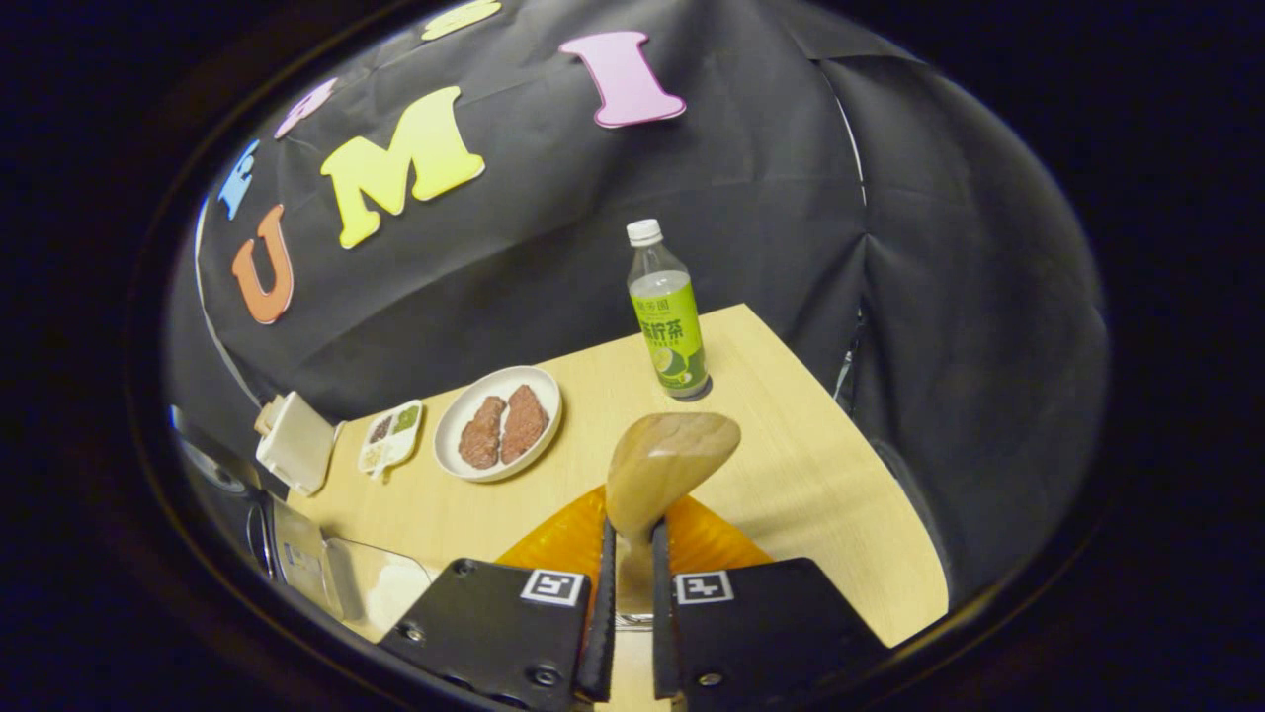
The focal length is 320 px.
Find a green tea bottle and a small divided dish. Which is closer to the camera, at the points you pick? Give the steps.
Green tea bottle: at (669, 316), depth ~ 29.0 cm
Small divided dish: at (390, 435), depth ~ 42.2 cm
Comparison: 29.0 < 42.2
Closer to the camera: green tea bottle
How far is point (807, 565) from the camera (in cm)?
6.1
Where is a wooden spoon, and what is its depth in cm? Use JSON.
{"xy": [672, 460], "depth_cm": 7.9}
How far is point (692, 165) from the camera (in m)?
0.47
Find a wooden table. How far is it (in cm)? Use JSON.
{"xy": [791, 475], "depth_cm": 24.3}
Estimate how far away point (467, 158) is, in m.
0.40
